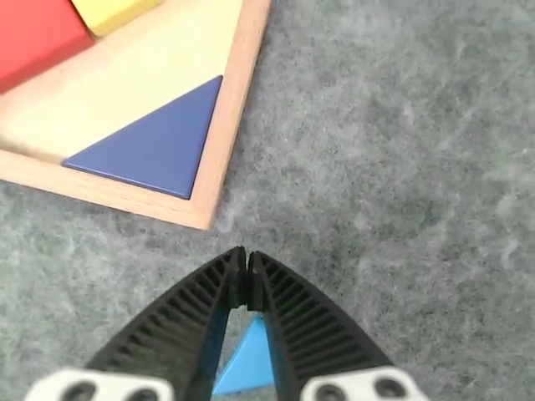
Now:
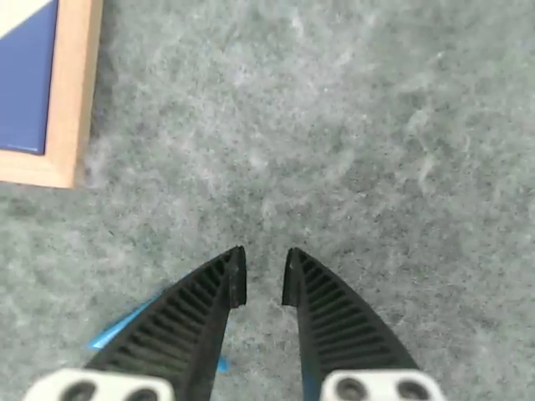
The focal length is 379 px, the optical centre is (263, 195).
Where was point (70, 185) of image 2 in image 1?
[206, 227]
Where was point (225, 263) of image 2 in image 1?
on the gripper
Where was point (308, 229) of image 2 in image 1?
[395, 289]
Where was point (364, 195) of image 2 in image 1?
[449, 264]
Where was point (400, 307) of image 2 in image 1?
[472, 372]
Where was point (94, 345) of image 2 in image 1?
hidden
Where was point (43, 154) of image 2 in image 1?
[188, 198]
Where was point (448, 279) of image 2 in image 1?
[517, 350]
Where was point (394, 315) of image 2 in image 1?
[466, 378]
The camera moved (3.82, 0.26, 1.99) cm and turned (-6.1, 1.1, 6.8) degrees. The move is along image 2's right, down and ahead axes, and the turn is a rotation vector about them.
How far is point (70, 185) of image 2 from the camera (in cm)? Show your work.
Same point in image 1: (206, 227)
Lens distortion: small
Corrected for the turn = (206, 227) rotated by (6.1, -1.1, -6.8) degrees = (201, 194)
Disparity in x = 201 - 70 = 131 px
Pixels from centre = 201 - 263 = -62 px
Depth = (focal length * move right - pixels from centre * move ahead) / disparity = (379 * 3.82 - (-62) * 1.99) / 131 = (1447.78 - (-123.38)) / 131 = 1571.16 / 131 = 12.0 cm
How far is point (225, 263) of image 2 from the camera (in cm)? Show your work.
Same point in image 1: it moves with the camera, so can't triangulate
Depth by eye ≈ 11.8 cm
